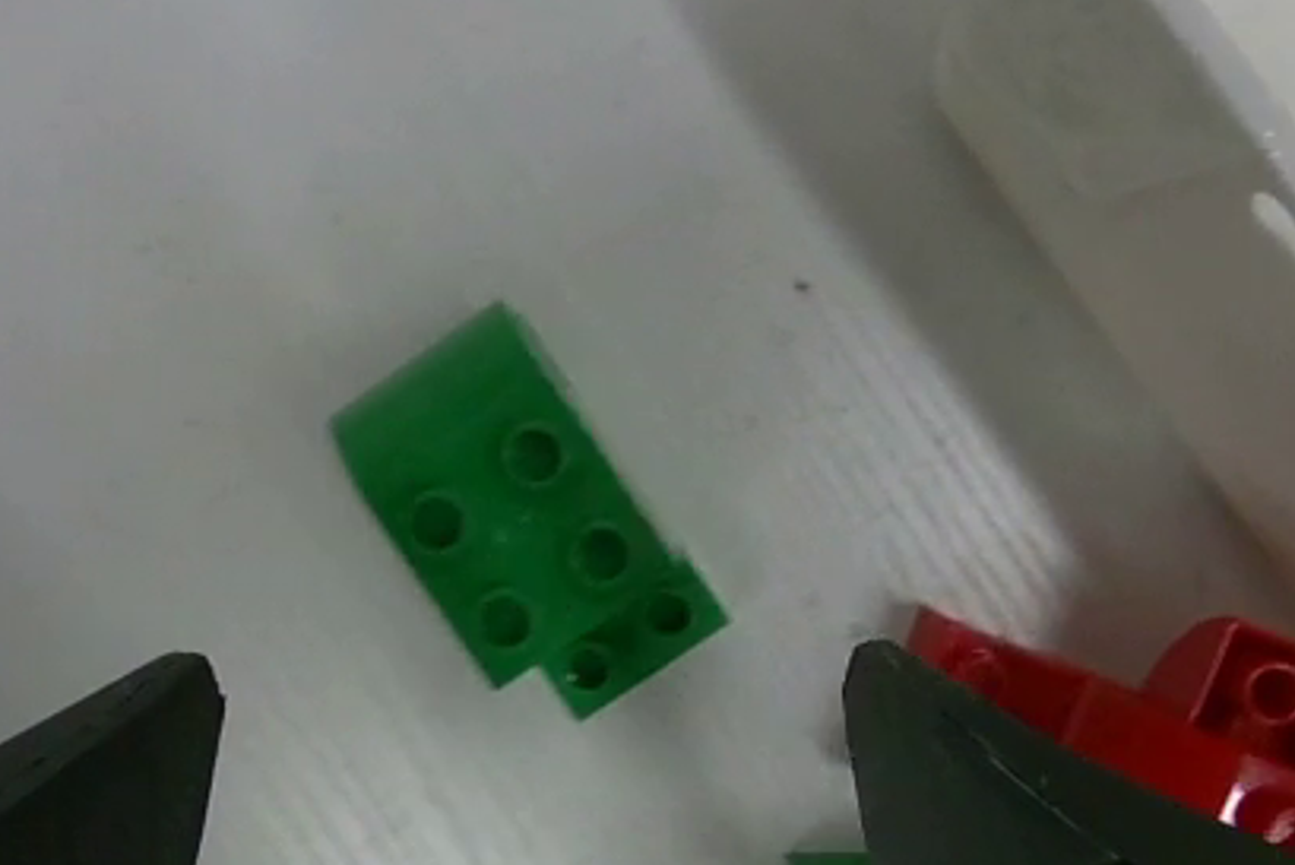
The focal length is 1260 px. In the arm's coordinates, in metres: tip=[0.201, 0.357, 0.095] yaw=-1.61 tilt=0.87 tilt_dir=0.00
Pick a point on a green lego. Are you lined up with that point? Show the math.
Green lego: at (473, 457)
Going straight down, the gripper lands at: (543, 655)
Gap right in the image ≈ -0.009 m
Gap up in the image ≈ 0.027 m
Image right, in the arm's axes = (cos(yaw), sin(yaw)) = (cos(-1.61), sin(-1.61)) = (-0.039, -0.999)
Image up, in the arm's axes = (-sin(yaw), cos(yaw)) = (0.999, -0.039)
Move = gap right × image right + gap up × image up = -0.009 × (-0.039, -0.999) + 0.027 × (0.999, -0.039) = (0.027, 0.008) m
Target = tip + move = (0.201, 0.357) + (0.027, 0.008) = (0.228, 0.365) m
Length of the move = √(0.027² + 0.008²) = 0.028 m
Lined up (within 0.02 m)? 0.028 ≥ 0.02, so no
